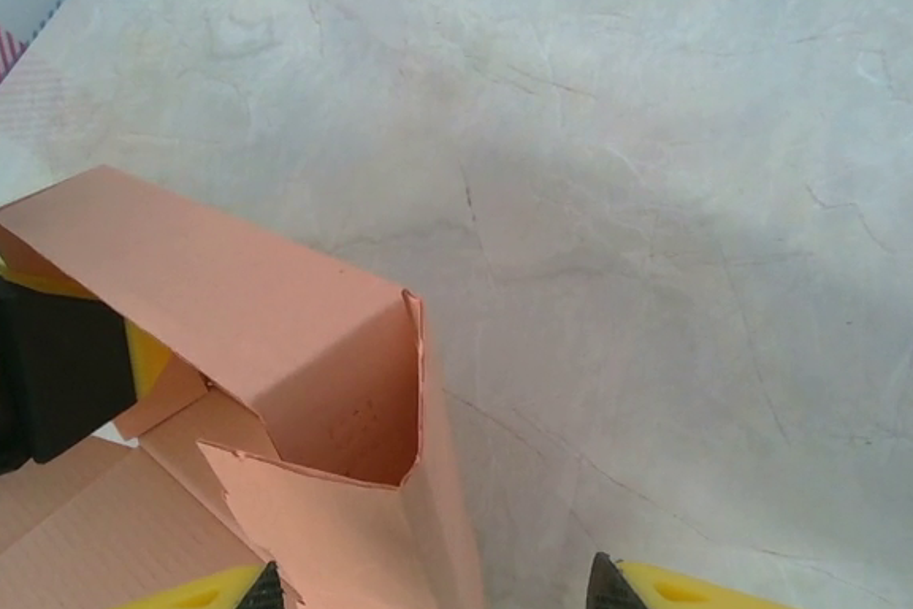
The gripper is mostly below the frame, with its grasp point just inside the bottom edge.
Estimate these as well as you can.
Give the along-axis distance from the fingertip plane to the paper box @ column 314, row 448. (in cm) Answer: about 2.9 centimeters
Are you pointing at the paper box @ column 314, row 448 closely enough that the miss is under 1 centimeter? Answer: no
